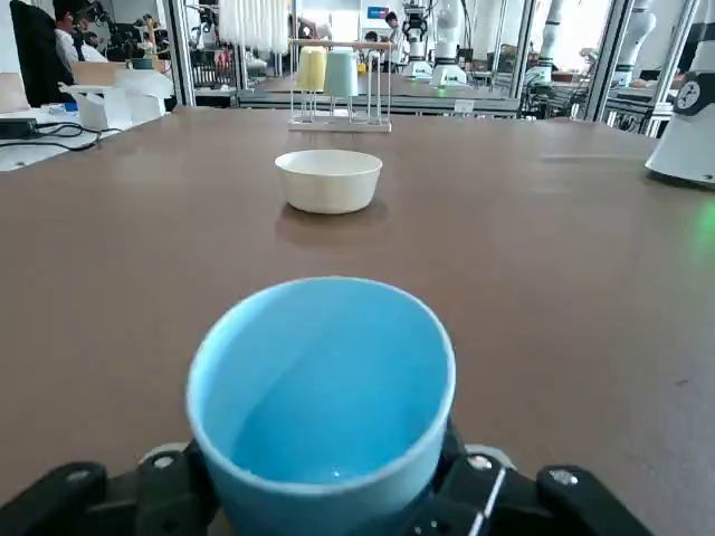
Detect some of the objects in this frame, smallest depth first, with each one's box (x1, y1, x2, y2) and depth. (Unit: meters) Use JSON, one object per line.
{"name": "white bowl", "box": [275, 150, 382, 214], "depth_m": 0.436}
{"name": "yellow cup", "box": [297, 46, 326, 92], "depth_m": 0.925}

